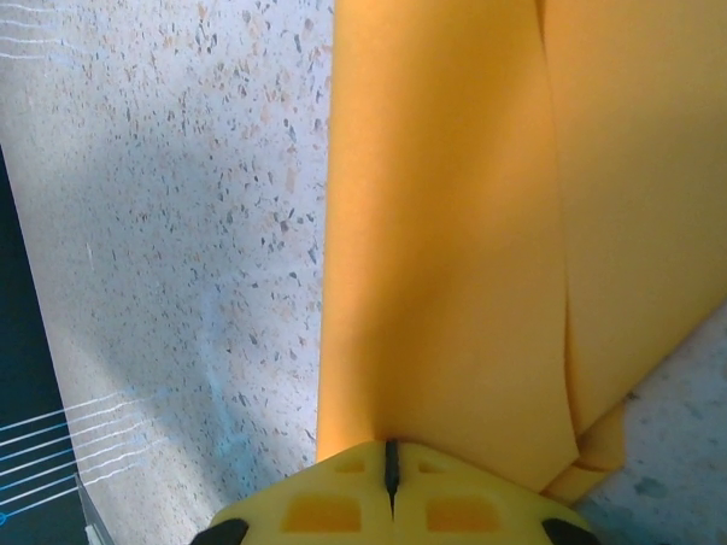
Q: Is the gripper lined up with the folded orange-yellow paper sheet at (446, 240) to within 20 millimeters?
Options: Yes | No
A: No
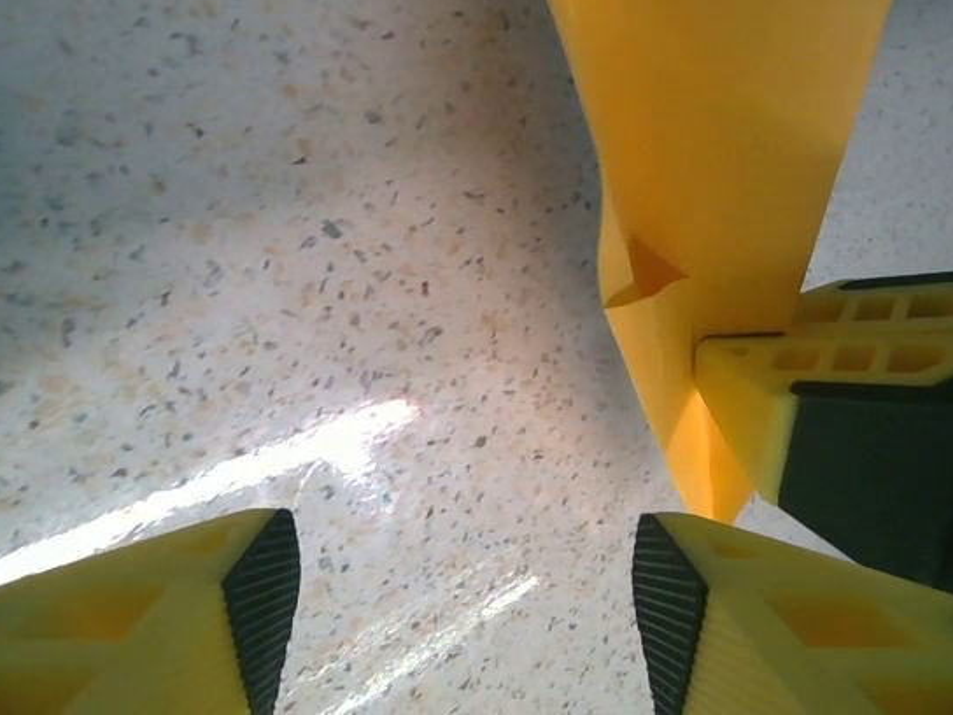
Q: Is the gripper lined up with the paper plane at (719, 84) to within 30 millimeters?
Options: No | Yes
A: No
